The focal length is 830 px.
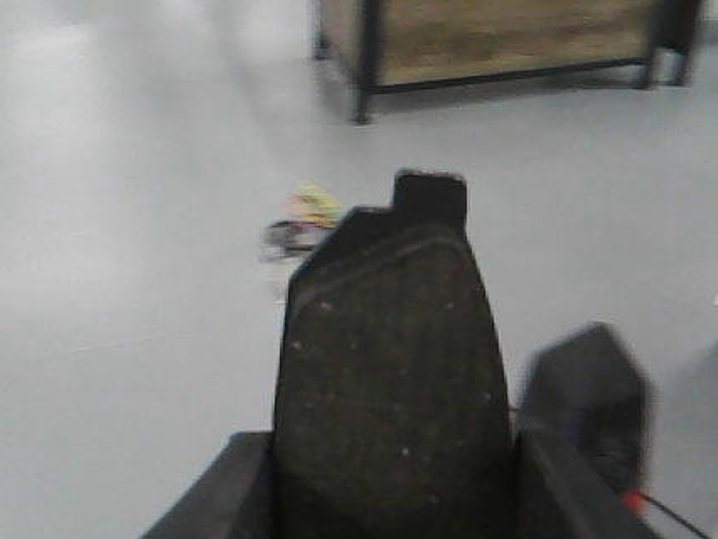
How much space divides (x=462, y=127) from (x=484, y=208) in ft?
1.800

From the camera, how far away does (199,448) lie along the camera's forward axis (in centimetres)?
153.9

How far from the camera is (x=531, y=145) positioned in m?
2.623

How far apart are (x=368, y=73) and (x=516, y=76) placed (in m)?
0.531

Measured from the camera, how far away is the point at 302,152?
2.588m

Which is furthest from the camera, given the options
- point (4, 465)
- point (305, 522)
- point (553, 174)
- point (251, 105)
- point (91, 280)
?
point (251, 105)

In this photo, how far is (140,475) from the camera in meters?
1.487

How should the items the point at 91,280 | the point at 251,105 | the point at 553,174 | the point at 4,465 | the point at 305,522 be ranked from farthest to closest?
the point at 251,105
the point at 553,174
the point at 91,280
the point at 4,465
the point at 305,522

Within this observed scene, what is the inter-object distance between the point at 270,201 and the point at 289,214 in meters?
0.096

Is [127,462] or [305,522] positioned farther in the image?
[127,462]

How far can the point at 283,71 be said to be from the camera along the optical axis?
3.188 meters

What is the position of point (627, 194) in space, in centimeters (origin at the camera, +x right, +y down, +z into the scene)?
(76.3, -21.3, 234.4)

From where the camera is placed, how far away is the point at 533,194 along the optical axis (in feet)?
7.714

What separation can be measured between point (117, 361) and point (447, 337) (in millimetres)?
1726

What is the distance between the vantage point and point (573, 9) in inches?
107.47

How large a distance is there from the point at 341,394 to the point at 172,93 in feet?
9.925

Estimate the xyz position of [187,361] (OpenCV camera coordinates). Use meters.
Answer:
(-0.355, 0.193, 1.752)

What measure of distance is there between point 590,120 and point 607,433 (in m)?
2.188

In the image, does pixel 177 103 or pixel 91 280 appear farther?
pixel 177 103

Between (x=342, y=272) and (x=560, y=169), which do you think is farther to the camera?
(x=560, y=169)

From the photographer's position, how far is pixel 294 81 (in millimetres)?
3088

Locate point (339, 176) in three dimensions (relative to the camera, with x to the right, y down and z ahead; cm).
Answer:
(-5.6, -27.4, 245.8)

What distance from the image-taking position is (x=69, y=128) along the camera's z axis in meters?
2.740
